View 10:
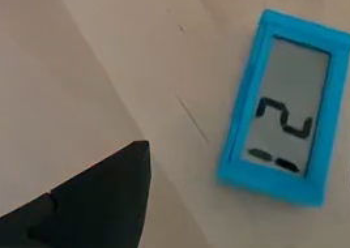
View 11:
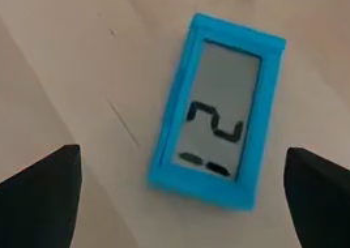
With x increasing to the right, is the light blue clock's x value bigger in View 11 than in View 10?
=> no
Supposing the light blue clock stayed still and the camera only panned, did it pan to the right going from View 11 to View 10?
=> no
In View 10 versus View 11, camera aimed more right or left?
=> left
